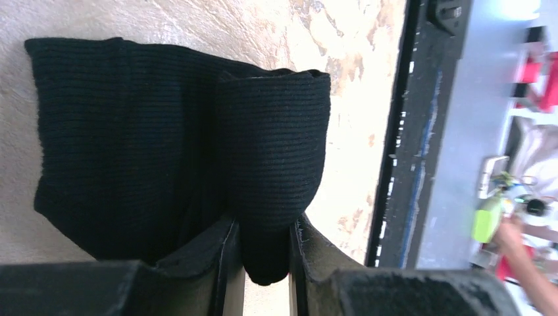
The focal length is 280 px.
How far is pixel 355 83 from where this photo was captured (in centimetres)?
20.9

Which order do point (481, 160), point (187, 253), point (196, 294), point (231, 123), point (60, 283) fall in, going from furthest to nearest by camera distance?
point (481, 160) → point (231, 123) → point (187, 253) → point (196, 294) → point (60, 283)

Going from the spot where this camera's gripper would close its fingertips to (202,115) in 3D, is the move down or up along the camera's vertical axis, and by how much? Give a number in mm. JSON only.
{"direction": "up", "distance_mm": 43}

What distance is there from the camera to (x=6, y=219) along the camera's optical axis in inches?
3.50

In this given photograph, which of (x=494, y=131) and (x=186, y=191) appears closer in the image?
(x=186, y=191)

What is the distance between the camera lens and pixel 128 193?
102 mm

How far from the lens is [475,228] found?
23.73 inches

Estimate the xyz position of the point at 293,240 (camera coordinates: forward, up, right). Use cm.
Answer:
(9.4, -2.7, 0.4)

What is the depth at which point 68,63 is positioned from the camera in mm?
86

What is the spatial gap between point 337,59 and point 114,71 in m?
0.138

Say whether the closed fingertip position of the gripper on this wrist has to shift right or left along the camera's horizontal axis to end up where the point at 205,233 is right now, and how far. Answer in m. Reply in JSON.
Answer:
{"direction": "left", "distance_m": 0.019}

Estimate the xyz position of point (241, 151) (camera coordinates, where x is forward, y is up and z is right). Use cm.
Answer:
(10.2, 0.3, -1.5)

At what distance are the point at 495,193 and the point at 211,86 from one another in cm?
70.7

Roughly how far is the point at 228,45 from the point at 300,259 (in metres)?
0.101

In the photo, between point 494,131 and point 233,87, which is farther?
point 494,131

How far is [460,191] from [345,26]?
395mm

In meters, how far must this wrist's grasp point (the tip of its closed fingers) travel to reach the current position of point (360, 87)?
0.122

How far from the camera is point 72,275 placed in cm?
3.2

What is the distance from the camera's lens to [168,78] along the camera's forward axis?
107 mm

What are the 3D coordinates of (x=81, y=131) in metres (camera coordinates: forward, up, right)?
(0.090, 0.009, -0.065)

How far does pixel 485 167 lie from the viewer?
55.1cm

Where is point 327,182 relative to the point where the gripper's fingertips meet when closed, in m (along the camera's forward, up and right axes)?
(0.059, 0.008, 0.040)

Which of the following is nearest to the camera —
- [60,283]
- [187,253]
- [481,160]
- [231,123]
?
[60,283]

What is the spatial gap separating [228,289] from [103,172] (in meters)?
0.057

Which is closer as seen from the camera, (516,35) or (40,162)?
(40,162)

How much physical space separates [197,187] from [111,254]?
39 millimetres

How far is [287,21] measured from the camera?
15.3 cm
